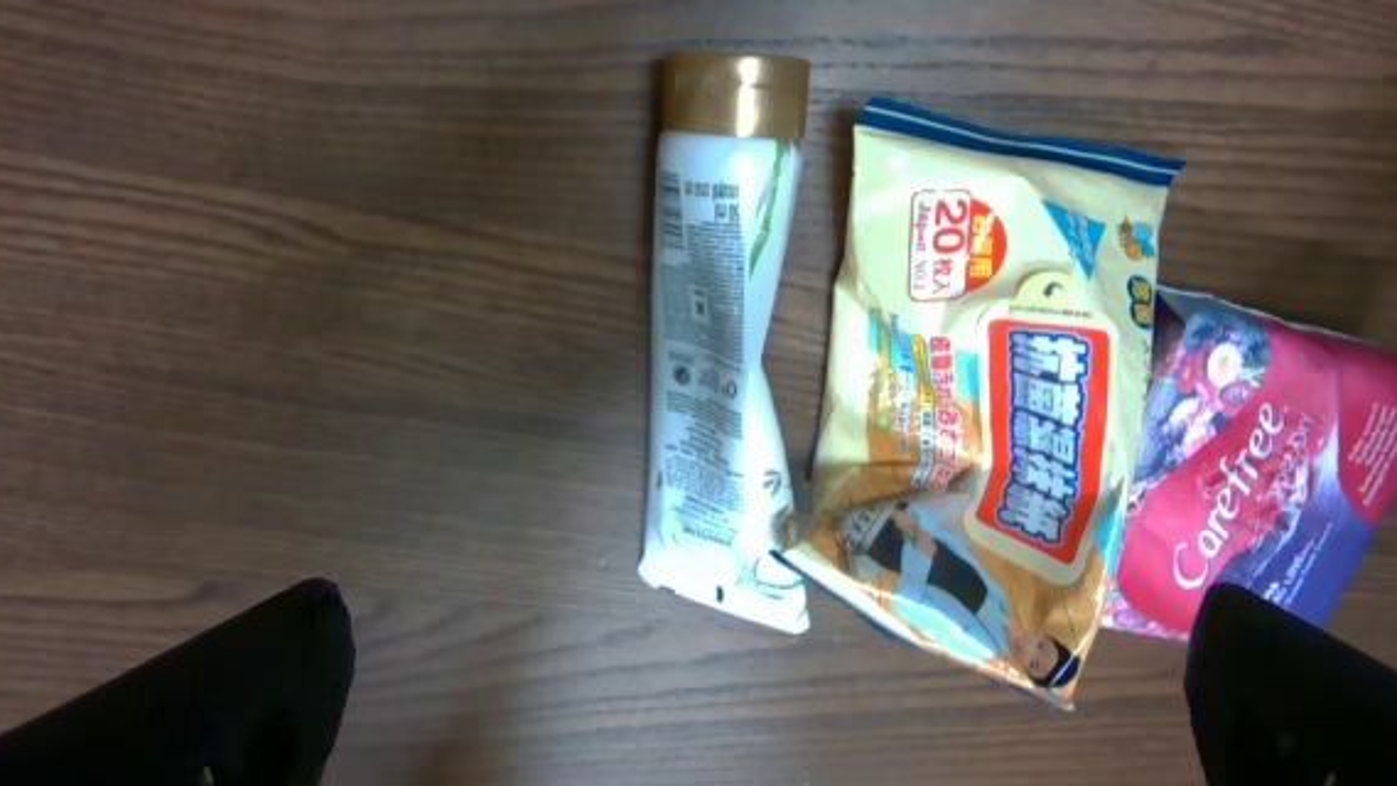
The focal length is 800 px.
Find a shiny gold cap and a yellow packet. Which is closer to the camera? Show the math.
Shiny gold cap: pixel (732, 92), depth ≈ 24.6 cm
Yellow packet: pixel (988, 394), depth ≈ 28.8 cm
Compare the depths: 24.6 < 28.8
Closer: shiny gold cap
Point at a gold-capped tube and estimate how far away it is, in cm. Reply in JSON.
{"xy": [718, 347], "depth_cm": 26.7}
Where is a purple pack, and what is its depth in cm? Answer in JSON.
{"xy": [1258, 480], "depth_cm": 29.0}
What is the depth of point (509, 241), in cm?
29.7
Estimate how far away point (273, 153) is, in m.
0.279
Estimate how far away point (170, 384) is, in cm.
29.8
